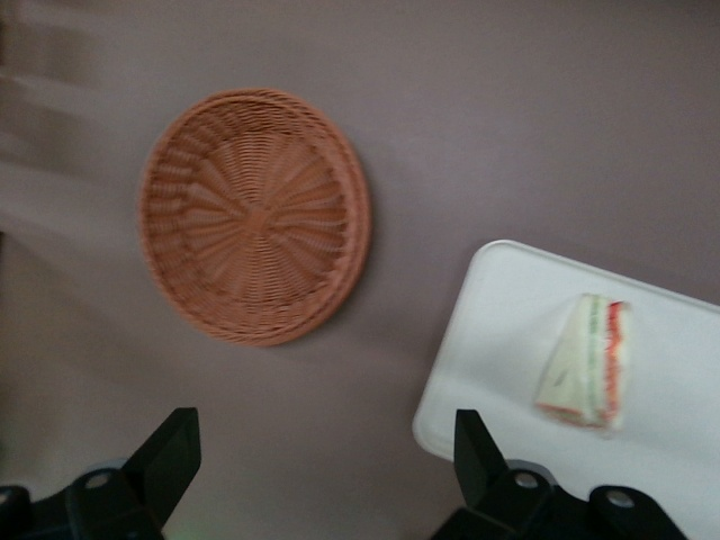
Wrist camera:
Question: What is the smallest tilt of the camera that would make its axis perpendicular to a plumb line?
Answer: approximately 76 degrees

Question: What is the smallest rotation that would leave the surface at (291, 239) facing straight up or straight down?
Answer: approximately 3 degrees

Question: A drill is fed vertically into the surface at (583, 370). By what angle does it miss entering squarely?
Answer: approximately 1 degree

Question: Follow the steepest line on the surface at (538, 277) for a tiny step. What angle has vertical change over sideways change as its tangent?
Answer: approximately 1 degree

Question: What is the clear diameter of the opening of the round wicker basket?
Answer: approximately 0.27 m

